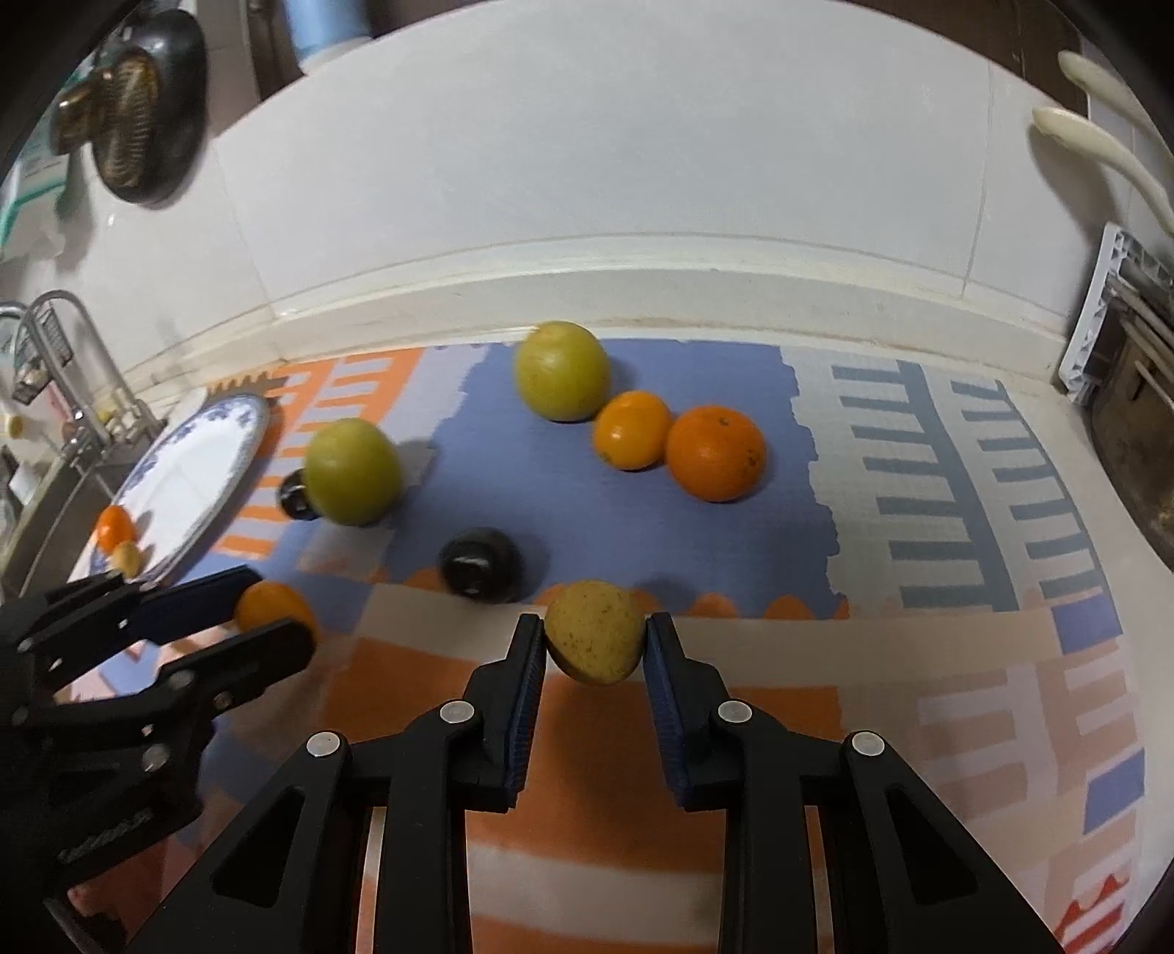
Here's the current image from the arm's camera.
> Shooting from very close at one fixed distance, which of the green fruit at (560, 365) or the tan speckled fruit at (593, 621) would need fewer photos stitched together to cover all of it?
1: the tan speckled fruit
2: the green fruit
1: the tan speckled fruit
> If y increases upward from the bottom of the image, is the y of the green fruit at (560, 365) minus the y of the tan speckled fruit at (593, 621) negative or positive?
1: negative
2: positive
2: positive
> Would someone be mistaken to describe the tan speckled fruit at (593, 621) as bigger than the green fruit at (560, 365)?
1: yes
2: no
1: yes
